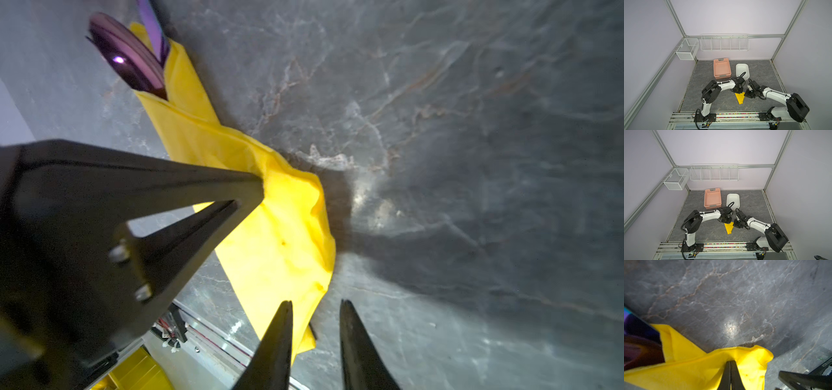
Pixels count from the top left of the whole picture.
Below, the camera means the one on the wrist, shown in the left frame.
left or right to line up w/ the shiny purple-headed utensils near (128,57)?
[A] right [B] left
B
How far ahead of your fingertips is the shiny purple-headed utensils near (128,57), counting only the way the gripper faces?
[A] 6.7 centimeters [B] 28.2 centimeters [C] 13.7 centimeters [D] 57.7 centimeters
A
